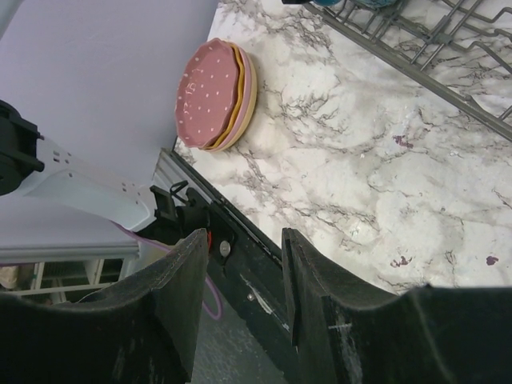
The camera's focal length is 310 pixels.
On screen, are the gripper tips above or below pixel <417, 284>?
Above.

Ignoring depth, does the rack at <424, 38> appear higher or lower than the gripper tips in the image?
Higher.

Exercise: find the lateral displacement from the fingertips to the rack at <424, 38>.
Right by 18.2 cm.

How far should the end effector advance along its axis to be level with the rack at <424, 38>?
25.4 cm.

